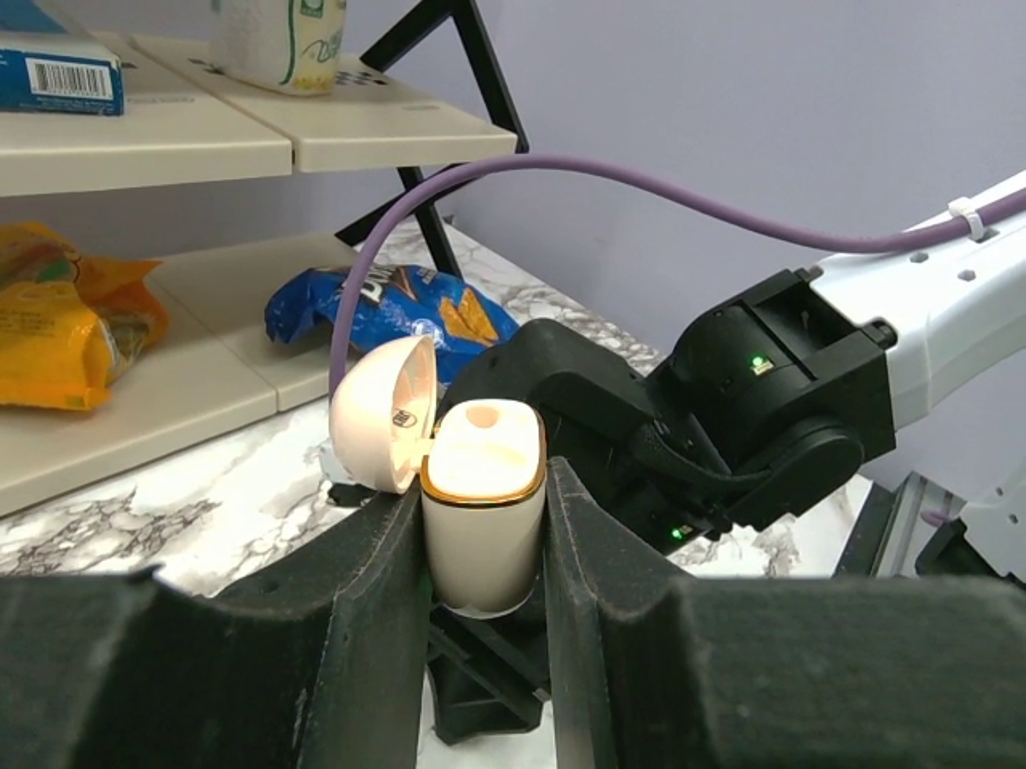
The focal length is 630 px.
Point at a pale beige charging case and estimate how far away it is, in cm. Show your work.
Location: (478, 465)
Endpoints: (374, 349), (536, 572)
Span in pixels = √((536 - 374)² + (572 - 349)²) = 276 px
Physical span ≈ 4.9 cm
Depth = focal length × physical span / span in pixels = 630 × 4.9 / 276 = 11.2 cm
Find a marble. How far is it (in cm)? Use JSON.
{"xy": [215, 511], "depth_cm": 44.2}
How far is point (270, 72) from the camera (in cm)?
49.6
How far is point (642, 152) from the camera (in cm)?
79.7
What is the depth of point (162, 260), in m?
0.633
